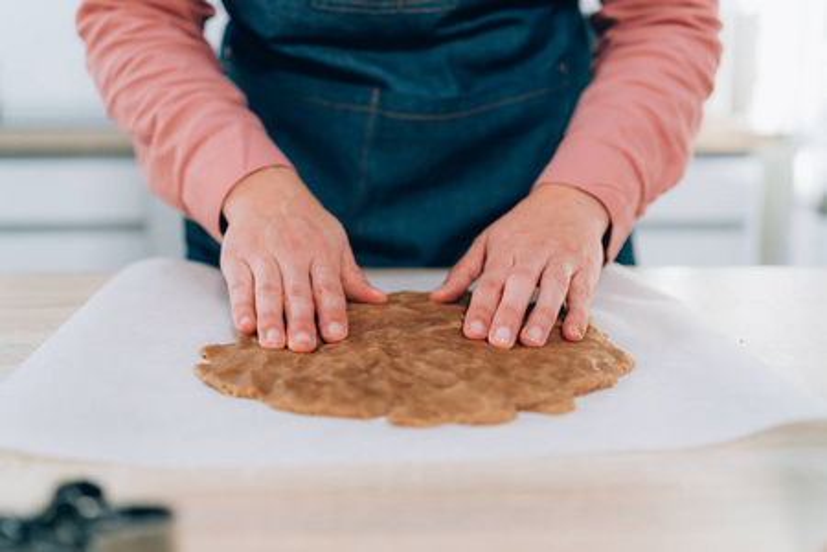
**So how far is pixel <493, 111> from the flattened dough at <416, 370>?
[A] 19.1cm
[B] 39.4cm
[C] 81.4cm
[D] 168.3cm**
B

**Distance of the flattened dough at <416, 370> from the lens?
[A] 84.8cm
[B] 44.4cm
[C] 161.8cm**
A

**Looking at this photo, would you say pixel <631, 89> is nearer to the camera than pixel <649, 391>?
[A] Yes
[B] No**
B

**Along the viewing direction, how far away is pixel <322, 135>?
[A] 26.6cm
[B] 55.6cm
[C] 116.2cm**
C

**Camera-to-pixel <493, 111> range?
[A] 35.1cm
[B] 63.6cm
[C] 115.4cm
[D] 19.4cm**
C

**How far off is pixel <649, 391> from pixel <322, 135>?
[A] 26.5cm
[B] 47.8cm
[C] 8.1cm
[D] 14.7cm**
B

